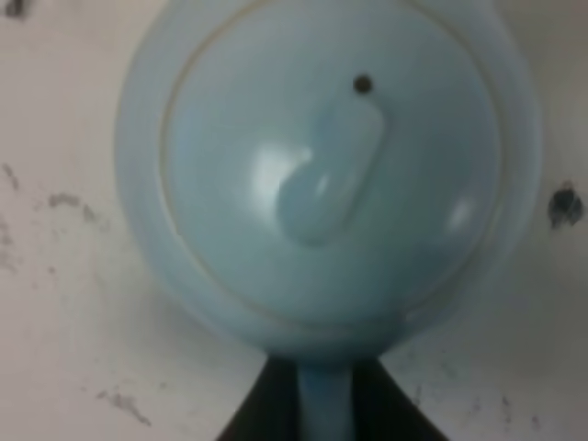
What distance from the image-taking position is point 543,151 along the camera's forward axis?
15.1 cm

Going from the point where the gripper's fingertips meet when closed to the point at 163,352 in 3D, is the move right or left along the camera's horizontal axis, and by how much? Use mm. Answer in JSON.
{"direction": "left", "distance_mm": 43}

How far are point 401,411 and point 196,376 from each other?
0.301 feet

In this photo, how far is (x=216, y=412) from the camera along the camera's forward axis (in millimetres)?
170

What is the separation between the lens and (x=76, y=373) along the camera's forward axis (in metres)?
0.168

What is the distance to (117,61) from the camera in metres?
0.148

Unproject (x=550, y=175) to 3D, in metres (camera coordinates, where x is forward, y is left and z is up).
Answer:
(0.153, -0.071, 0.013)

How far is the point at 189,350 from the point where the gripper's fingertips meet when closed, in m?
0.058

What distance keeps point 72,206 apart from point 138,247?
0.022 meters

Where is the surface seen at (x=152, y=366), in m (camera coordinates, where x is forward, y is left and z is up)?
(0.167, 0.042, -0.043)

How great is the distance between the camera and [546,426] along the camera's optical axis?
0.553 ft

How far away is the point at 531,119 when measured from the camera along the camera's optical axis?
14.9 centimetres

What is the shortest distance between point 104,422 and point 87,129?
0.089 meters

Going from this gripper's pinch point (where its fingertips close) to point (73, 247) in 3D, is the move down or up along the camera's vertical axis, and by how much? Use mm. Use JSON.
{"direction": "up", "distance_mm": 24}

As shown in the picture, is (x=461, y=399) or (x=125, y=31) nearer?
(x=125, y=31)

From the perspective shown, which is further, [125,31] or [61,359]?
[61,359]

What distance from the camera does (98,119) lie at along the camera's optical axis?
0.151 meters

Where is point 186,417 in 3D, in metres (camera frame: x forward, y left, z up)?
(0.170, 0.032, -0.059)

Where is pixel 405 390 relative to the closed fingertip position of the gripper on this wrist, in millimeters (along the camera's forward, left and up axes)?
(47, -29, -19)

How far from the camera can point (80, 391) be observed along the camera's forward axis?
0.556ft

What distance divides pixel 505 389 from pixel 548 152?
2.77 inches

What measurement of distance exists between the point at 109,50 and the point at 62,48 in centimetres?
1.2

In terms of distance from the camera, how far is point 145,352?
0.166 m

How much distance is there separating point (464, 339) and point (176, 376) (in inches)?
3.39
